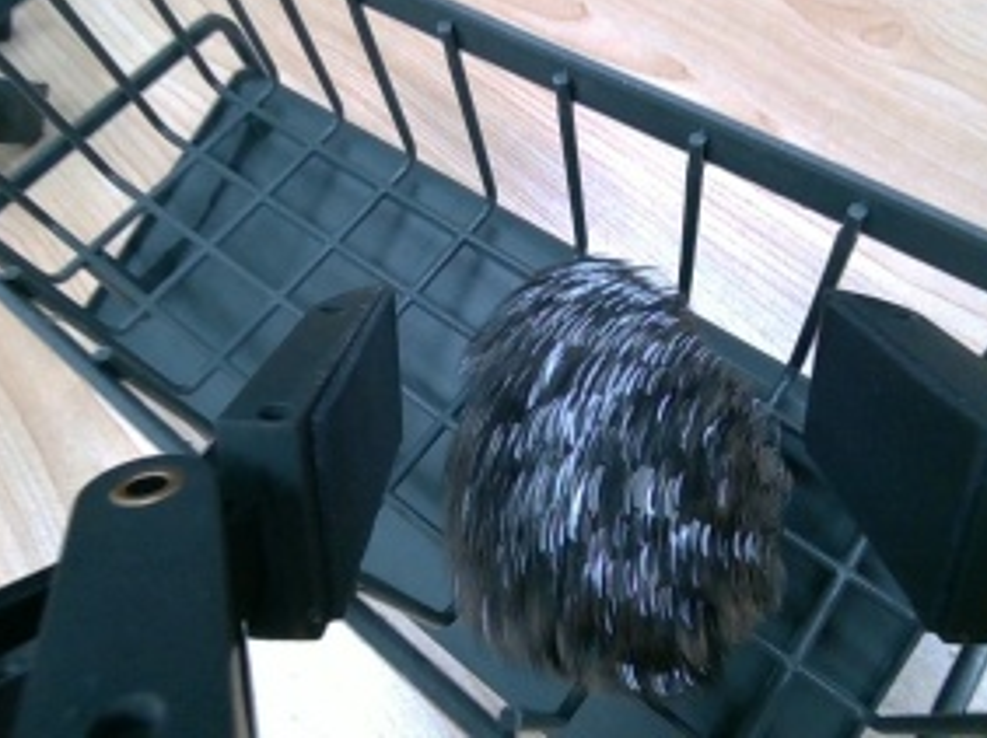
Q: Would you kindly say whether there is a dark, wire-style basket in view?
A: Yes, there is a dark wire basket in view.
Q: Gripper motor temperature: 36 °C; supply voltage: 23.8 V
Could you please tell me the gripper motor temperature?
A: 36 °C
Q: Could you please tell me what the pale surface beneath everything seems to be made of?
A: Wood or wood-look material
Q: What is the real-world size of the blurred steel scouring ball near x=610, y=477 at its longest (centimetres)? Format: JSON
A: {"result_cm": 6.4}
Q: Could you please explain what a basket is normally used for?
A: It is normally used for holding, storing or carrying items.
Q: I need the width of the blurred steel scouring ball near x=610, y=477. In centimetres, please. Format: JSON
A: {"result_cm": 4.1}
